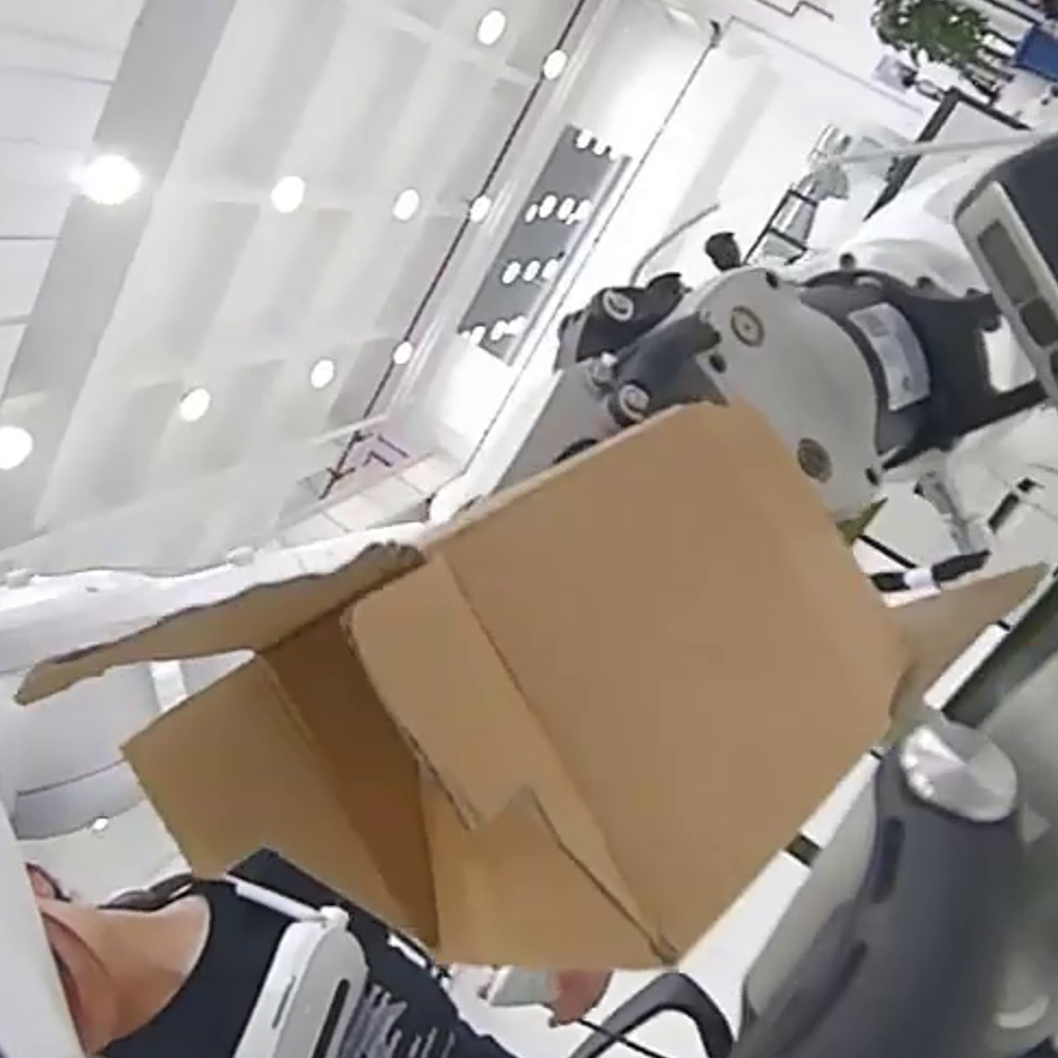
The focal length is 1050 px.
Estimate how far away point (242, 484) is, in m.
7.298
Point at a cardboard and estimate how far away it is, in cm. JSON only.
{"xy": [545, 730], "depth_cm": 17.8}
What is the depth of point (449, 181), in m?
7.455
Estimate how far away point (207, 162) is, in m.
5.801
